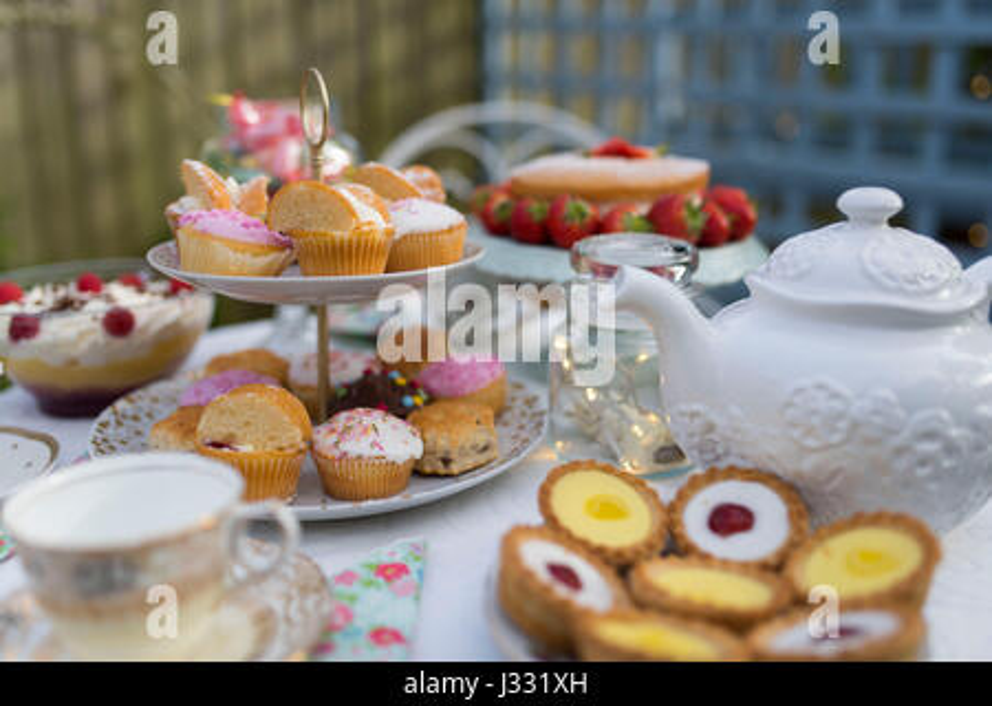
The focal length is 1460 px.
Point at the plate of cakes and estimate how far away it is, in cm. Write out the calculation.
Pixel: (358, 437)
Endpoints: (93, 424), (543, 433)
Apparent span = sqrt((543 - 93)^2 + (433 - 424)^2) = 450 px
Physical span: about 24.9 cm
Distance from the camera = focal length * physical span / apparent span = 1460 * 24.9 / 450 = 80.8 cm
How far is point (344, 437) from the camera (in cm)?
77.6
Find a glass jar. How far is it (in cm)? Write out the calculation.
Pixel: (631, 351)
Endpoints: (609, 460), (624, 234)
Apparent span = sqrt((624 - 609)^2 + (460 - 234)^2) = 226 px
Physical span: about 13.0 cm
Distance from the camera = focal length * physical span / apparent span = 1460 * 13.0 / 226 = 84.0 cm
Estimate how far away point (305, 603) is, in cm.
66.5
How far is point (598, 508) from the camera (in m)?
0.70
